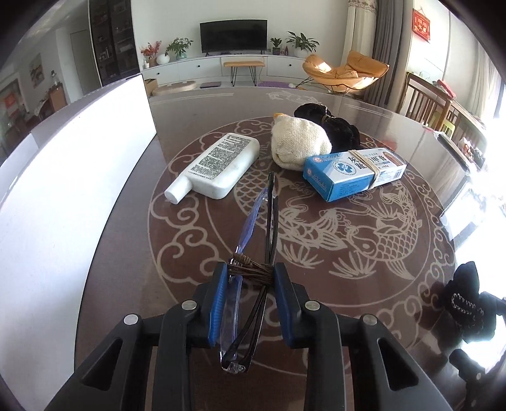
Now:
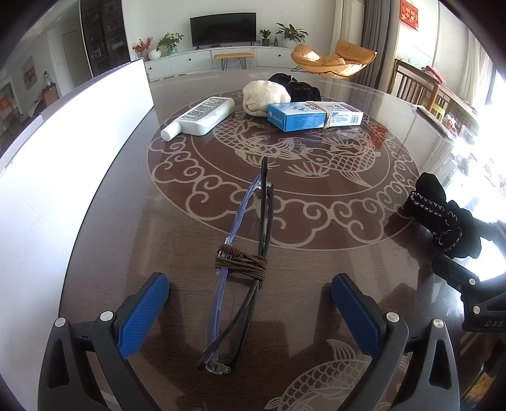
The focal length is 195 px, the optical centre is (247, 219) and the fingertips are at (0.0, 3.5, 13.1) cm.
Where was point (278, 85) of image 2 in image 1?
[317, 127]
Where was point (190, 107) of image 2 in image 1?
[202, 145]
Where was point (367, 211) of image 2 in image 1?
[407, 314]
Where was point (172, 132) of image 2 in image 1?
[180, 193]
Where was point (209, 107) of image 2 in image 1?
[227, 151]
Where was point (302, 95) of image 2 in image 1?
[344, 140]
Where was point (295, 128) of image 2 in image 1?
[340, 196]
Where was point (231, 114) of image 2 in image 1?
[256, 161]
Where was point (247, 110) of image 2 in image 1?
[277, 160]
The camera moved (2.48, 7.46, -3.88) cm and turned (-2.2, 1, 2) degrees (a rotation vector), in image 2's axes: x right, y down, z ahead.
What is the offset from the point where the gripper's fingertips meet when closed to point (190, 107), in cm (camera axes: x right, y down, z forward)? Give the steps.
Same point in image 1: (202, 145)
Lens distortion: too large to triangulate
Depth by eye: about 26.5 cm
Right of the camera: about -9.1 cm
Down from the camera: about -18.0 cm
Offset = (right, down, depth) - fingertips = (-9.1, -18.0, 26.5) - (0.0, 3.5, 13.1) = (-9.1, -21.5, 13.4) cm
Would closing now pinch that exact spot? no
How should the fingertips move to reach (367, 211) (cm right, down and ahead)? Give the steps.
Same point in image 1: (407, 314)
Lens distortion: too large to triangulate
Depth by eye: about 14.6 cm
Right of the camera: about 10.4 cm
Down from the camera: about -0.7 cm
Offset = (right, down, depth) - fingertips = (10.4, -0.7, 14.6) - (0.0, 3.5, 13.1) = (10.4, -4.2, 1.5) cm
Would closing now pinch that exact spot? no
